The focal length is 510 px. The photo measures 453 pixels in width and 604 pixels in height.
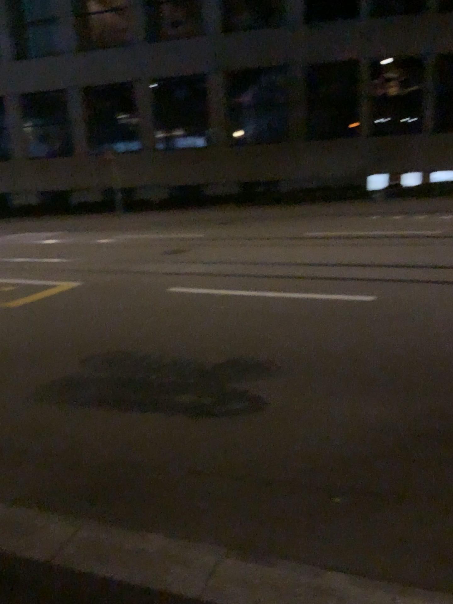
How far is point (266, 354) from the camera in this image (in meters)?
4.68

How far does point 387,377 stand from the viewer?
3.99m

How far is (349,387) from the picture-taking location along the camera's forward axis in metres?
3.89

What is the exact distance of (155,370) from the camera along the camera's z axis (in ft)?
14.8

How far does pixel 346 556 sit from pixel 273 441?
105 centimetres

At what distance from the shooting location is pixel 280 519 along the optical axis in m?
2.53

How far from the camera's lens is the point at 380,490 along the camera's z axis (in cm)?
268

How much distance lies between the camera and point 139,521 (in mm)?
2559

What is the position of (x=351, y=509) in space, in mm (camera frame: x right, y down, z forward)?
(636, 1081, 2559)

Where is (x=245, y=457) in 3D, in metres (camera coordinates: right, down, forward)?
(0.12, 0.99, 3.08)

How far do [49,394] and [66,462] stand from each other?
3.69 feet

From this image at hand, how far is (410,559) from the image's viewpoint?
2211 millimetres

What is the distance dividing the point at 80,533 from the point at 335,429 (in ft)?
5.53

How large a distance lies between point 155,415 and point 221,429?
0.55 meters

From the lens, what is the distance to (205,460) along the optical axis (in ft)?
10.1

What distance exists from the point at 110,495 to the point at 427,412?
6.86 feet

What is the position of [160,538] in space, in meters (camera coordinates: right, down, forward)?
(-0.31, 1.14, 2.38)
